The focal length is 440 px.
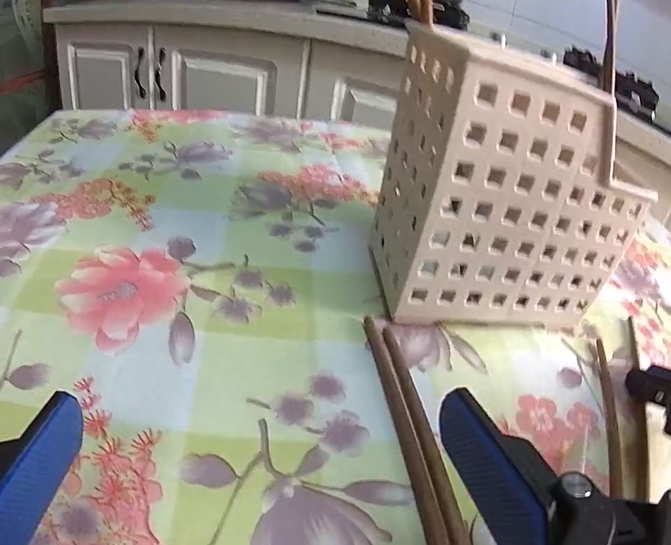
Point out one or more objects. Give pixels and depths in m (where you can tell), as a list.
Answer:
- glass door (24,22)
- white perforated utensil holder (497,205): 0.196 m

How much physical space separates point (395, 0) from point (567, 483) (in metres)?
0.977

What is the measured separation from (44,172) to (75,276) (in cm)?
16.1

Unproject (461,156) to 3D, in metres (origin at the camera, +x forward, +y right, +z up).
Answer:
(0.177, 0.055, 0.049)

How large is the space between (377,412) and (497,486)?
0.115m

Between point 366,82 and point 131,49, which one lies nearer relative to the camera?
point 366,82

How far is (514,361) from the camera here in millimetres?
236

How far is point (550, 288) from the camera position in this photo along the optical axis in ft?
0.776

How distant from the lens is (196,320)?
21.6cm

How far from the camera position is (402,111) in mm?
229

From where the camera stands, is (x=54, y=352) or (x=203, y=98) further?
(x=203, y=98)

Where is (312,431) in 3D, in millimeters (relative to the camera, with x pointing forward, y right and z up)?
(180, -8, -69)

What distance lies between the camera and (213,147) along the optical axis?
1.259ft

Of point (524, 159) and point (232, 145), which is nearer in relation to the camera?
point (524, 159)

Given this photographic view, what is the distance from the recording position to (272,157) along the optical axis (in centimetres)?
38.5

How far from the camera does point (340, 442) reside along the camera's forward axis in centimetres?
17.9

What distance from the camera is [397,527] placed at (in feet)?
0.499

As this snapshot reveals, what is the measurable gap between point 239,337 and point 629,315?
1.001ft
